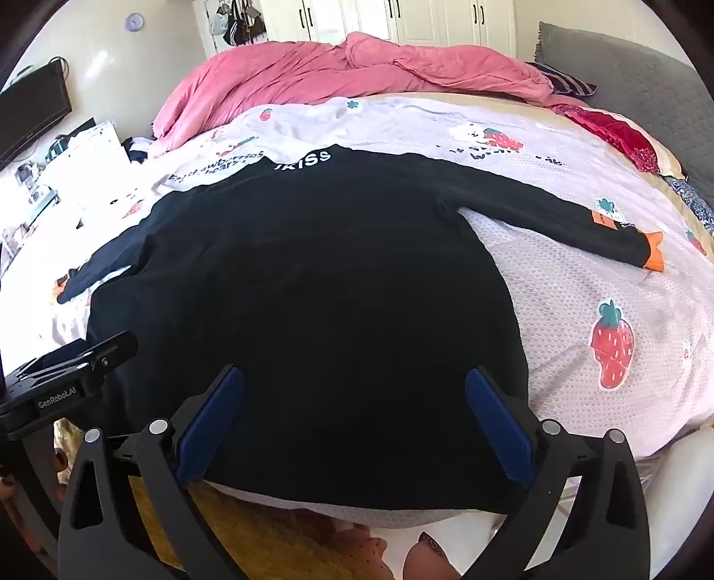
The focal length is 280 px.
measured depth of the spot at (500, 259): 224 mm
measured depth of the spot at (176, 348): 193 mm
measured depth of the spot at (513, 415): 73 mm
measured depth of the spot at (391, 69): 833 mm
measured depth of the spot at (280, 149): 482 mm
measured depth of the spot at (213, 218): 316 mm
